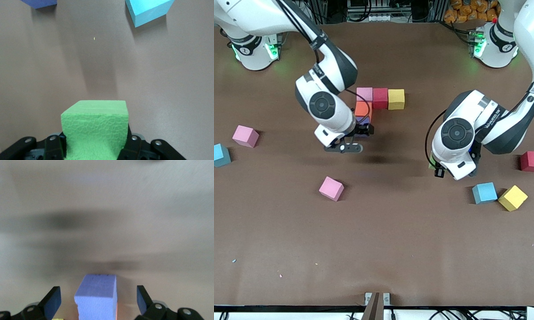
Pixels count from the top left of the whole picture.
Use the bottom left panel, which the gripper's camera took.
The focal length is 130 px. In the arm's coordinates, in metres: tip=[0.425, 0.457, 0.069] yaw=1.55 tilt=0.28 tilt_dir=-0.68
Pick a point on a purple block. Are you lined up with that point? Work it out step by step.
Purple block: at (96, 295)
Spot straight below the gripper: (108, 261)
Gap right in the picture ≈ -0.009 m
Gap up in the picture ≈ -0.029 m
Picture right, in the arm's axes = (cos(yaw), sin(yaw)) = (cos(1.55), sin(1.55)) = (0.021, 1.000)
Picture up, in the arm's axes = (-sin(yaw), cos(yaw)) = (-1.000, 0.021)
Move = gap right × picture right + gap up × picture up = -0.009 × (0.021, 1.000) + (-0.029) × (-1.000, 0.021) = (0.029, -0.010) m
New position = tip + move = (0.425, 0.457) + (0.029, -0.010) = (0.454, 0.447) m
Length of the move = √(0.029² + (-0.010)²) = 0.031 m
Lined up (within 0.02 m)? 0.031 ≥ 0.02, so no
